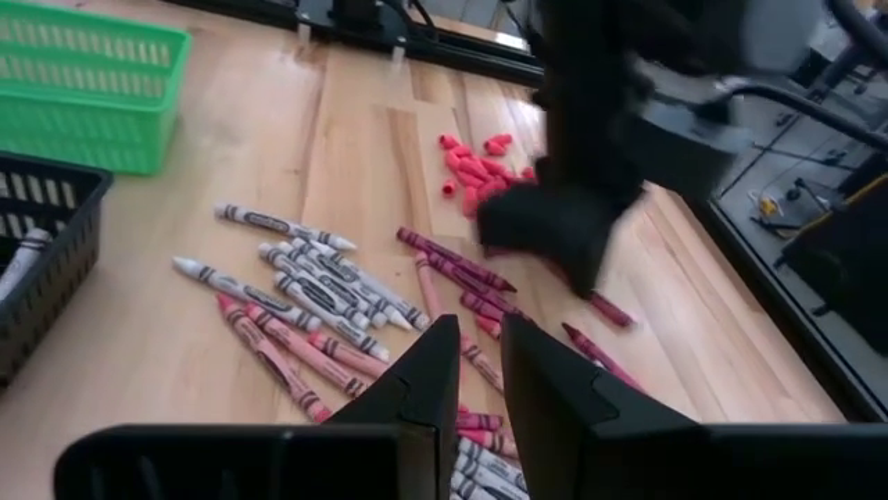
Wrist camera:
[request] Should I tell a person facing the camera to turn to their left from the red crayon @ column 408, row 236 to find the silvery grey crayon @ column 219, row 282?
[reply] no
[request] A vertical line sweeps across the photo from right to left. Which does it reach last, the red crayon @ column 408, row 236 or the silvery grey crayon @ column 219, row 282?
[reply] the silvery grey crayon
